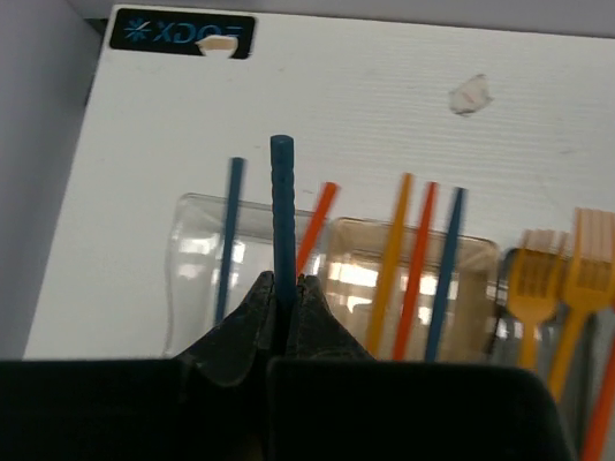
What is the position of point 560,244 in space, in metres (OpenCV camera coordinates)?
(0.117, 0.007, 0.207)

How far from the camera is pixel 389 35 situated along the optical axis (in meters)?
0.312

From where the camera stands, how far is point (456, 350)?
231 millimetres

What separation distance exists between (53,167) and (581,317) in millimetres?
366

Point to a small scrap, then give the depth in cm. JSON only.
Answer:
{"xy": [469, 92], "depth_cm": 29.7}

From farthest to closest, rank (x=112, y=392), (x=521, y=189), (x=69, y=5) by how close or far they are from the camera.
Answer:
(x=69, y=5), (x=521, y=189), (x=112, y=392)

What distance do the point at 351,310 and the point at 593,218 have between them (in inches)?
5.23

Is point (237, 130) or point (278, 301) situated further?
point (237, 130)

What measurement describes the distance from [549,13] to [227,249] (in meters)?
0.254

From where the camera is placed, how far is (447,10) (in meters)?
0.297

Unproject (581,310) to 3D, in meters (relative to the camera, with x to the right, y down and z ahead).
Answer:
(0.128, 0.037, 0.209)

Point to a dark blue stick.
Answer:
(283,209)

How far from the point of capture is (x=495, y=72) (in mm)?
298

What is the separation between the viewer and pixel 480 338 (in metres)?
0.226

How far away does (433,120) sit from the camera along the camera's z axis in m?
0.296

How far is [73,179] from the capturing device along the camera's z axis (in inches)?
12.54

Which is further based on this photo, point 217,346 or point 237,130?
point 237,130

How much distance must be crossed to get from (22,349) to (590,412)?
1.143ft

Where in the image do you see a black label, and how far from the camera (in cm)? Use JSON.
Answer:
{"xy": [181, 35], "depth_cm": 33.1}

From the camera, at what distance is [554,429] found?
31mm

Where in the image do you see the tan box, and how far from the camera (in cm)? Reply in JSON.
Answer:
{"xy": [351, 266], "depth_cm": 26.9}
